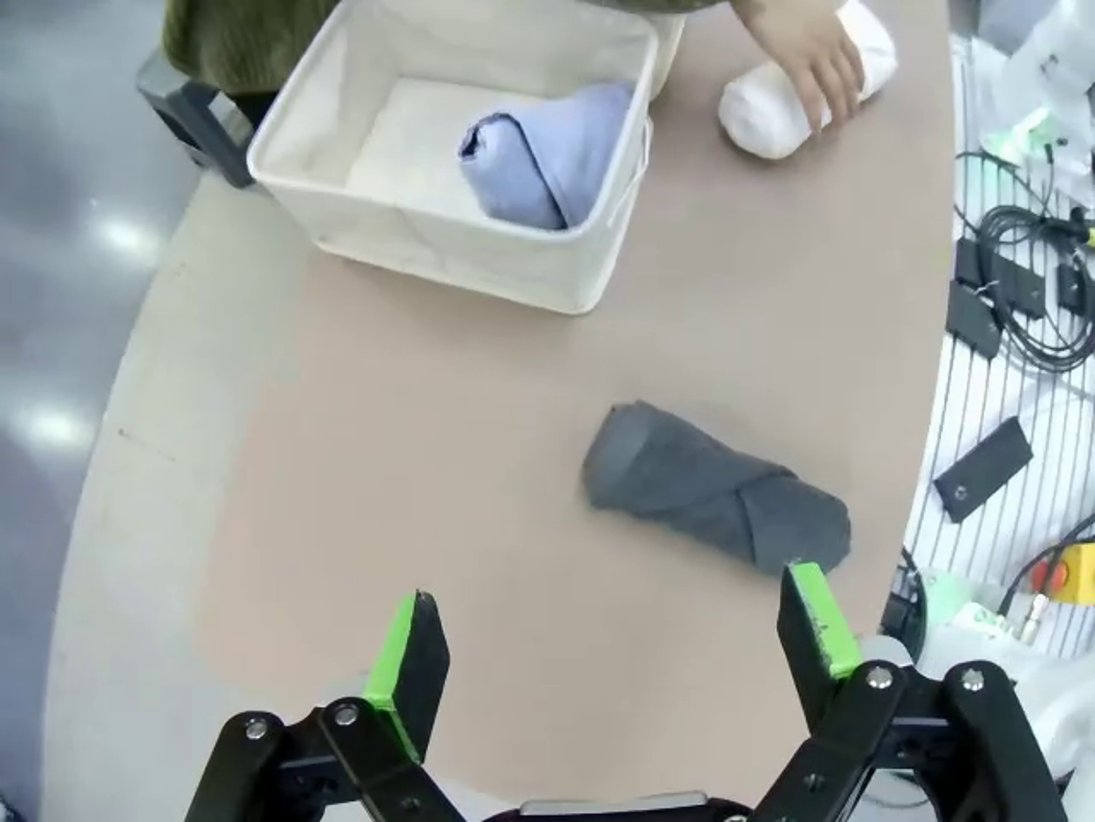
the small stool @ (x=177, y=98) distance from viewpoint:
119.8 cm
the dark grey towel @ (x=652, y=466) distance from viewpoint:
42.5 cm
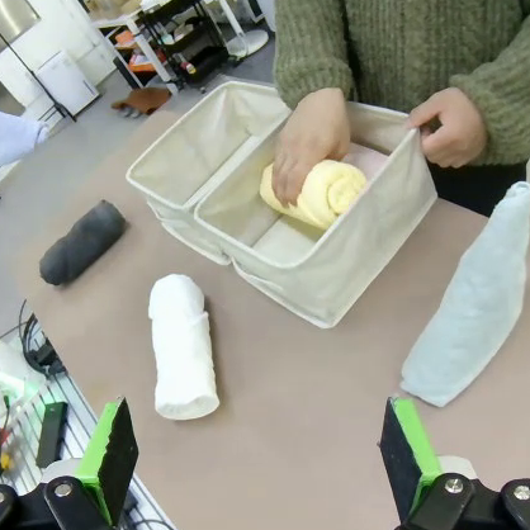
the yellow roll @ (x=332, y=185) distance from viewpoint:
58.2 cm
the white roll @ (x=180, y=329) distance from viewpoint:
62.8 cm
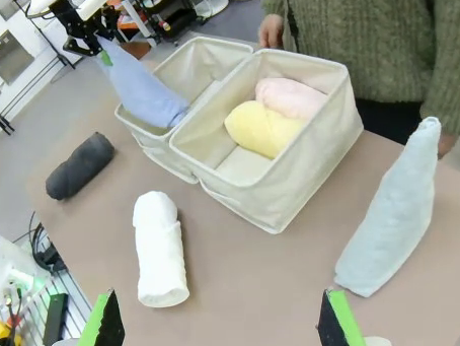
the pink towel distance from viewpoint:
65.9 cm
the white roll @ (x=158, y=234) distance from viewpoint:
62.8 cm
